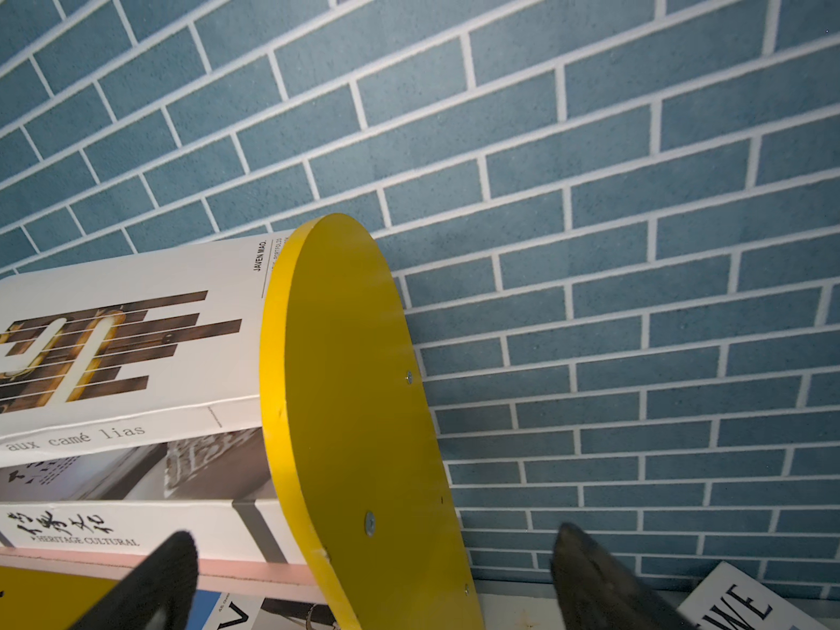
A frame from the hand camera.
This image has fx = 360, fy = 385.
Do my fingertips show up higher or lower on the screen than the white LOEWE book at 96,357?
lower
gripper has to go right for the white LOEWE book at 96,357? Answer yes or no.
no
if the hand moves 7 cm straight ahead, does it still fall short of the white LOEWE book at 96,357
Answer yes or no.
yes
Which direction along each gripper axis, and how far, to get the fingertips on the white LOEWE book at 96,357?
left 16.6 cm, then down 2.3 cm, then forward 13.6 cm
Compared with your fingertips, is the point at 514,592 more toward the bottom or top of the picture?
bottom
